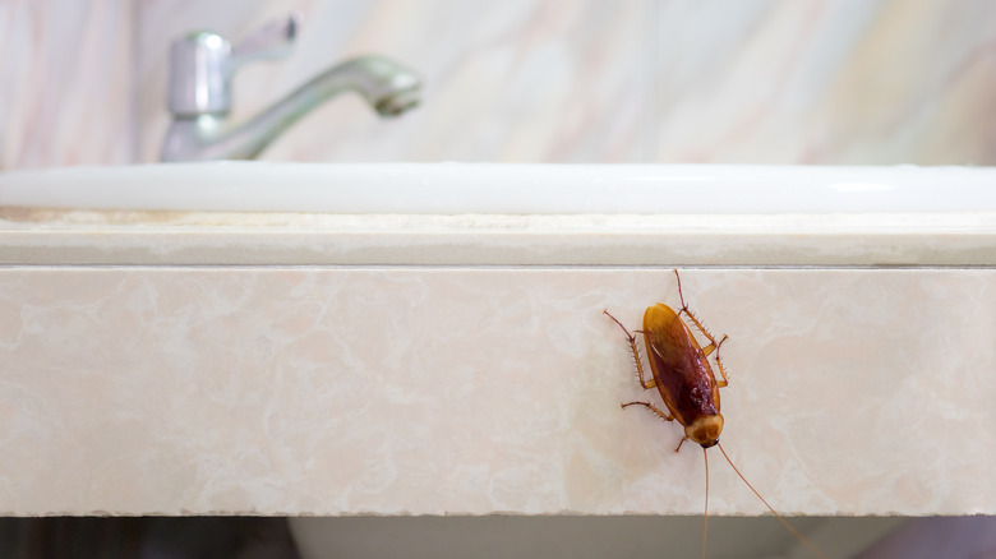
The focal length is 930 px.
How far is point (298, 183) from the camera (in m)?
0.301
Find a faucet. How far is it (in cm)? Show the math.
Location: (254, 134)
Edges: (170, 104), (415, 75)
Size in pixels = sqrt((415 - 170)**2 + (104 - 75)**2) = 247 px
Actual size ~ 11.8 cm
Depth = focal length * actual size / size in pixels = 930 * 11.8 / 247 = 44.4 cm
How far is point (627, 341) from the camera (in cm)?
29.3
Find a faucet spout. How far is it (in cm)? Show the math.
Location: (290, 110)
Edges: (162, 151), (415, 74)
Size in pixels = sqrt((415 - 162)**2 + (151 - 74)**2) = 264 px
Actual size ~ 12.5 cm
Depth = focal length * actual size / size in pixels = 930 * 12.5 / 264 = 44.0 cm
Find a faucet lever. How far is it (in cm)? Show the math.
Location: (267, 41)
Edges: (229, 70), (300, 22)
Size in pixels = sqrt((300 - 229)**2 + (70 - 22)**2) = 86 px
Actual size ~ 4.2 cm
Depth = focal length * actual size / size in pixels = 930 * 4.2 / 86 = 45.4 cm
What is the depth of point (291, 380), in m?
0.293
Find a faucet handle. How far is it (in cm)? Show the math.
Location: (218, 65)
Edges: (169, 96), (299, 18)
Size in pixels = sqrt((299 - 169)**2 + (96 - 18)**2) = 152 px
Actual size ~ 7.3 cm
Depth = focal length * actual size / size in pixels = 930 * 7.3 / 152 = 44.7 cm
